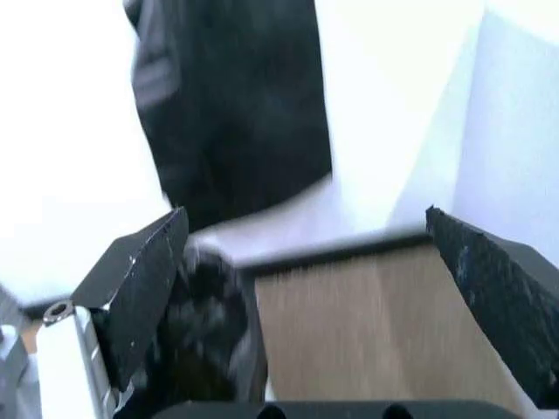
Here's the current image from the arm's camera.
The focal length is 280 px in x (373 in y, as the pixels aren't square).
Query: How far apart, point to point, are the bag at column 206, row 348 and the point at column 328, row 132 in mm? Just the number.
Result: 297
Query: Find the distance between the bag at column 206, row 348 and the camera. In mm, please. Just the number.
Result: 385
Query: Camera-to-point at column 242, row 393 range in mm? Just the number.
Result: 306
